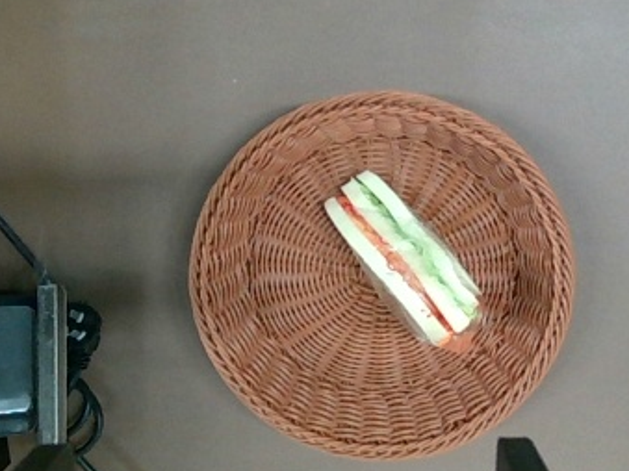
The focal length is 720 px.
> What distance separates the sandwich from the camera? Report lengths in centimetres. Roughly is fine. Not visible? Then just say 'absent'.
Around 50 centimeters.
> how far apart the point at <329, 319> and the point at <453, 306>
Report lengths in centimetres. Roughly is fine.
I get 16 centimeters.
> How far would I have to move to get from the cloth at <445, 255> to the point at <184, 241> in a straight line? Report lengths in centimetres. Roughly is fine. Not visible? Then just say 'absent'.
absent
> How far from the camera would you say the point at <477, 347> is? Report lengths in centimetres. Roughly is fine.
Its depth is about 59 centimeters.
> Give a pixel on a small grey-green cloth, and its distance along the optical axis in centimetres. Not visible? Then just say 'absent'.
absent
